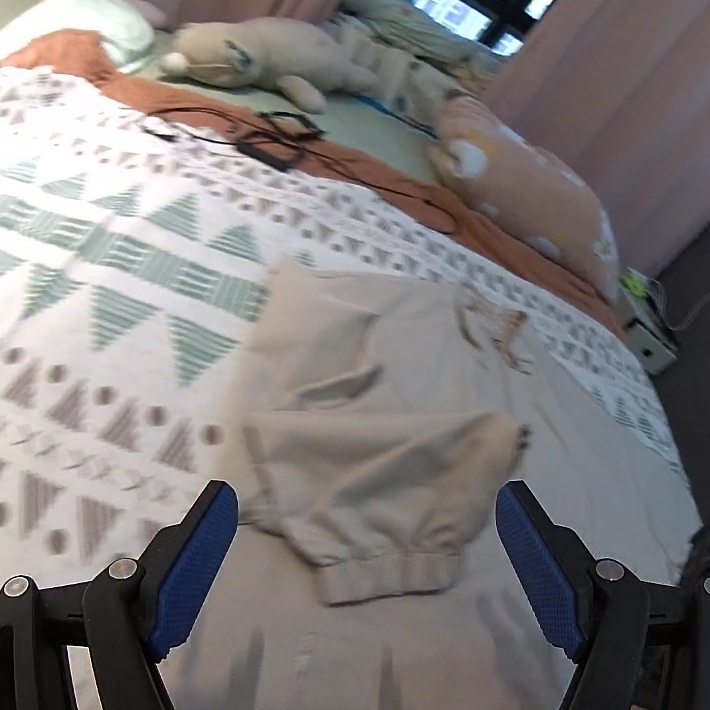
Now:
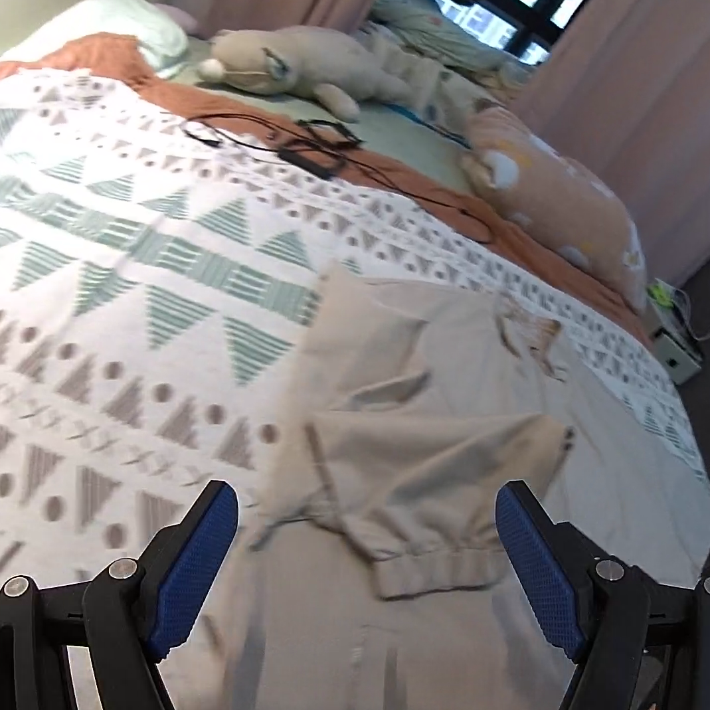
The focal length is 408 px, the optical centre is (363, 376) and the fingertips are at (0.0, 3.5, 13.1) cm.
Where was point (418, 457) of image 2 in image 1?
[362, 458]
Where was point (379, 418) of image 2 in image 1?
[322, 417]
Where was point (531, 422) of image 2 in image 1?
[483, 420]
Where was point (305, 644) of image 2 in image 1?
[247, 652]
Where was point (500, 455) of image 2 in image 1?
[451, 455]
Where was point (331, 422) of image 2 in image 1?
[271, 423]
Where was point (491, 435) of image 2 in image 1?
[440, 434]
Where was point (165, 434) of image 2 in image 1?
[107, 437]
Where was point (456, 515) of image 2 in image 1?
[404, 518]
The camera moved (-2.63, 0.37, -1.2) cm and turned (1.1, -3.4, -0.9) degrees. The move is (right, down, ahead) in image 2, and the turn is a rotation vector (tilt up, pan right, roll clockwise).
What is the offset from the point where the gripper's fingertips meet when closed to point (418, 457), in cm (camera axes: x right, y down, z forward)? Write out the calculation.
Match in image 1: (362, 458)
Lens distortion: small
Corrected for the turn = (362, 458) rotated by (-1.1, 3.4, 0.9) degrees = (385, 466)
Shift in x = 385 - 418 = -33 px
Pixels from centre = 385 - 363 = 22 px
Depth = (focal length * move right - pixels from centre * move ahead) / shift = (408 * (-2.63) - 22 * (-1.2)) / (-33) = (-1073.04 - (-26.4)) / (-33) = -1046.64 / (-33) = 31.7 cm
Right of the camera ~ 4.3 cm
Down from the camera ~ 6.4 cm
Offset = (right, down, depth) - fingertips = (4.3, 6.4, 31.7) - (0.0, 3.5, 13.1) = (4.3, 2.9, 18.6) cm
Would closing now pinch that exact spot? no
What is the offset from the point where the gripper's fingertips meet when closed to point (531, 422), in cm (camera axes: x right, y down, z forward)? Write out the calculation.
Match in image 1: (483, 420)
Lens distortion: too large to triangulate
Estimated depth ~ 30.1 cm
Right of the camera ~ 13.2 cm
Down from the camera ~ 3.6 cm
Offset = (right, down, depth) - fingertips = (13.2, 3.6, 30.1) - (0.0, 3.5, 13.1) = (13.2, 0.1, 17.0) cm
Would closing now pinch that exact spot? no
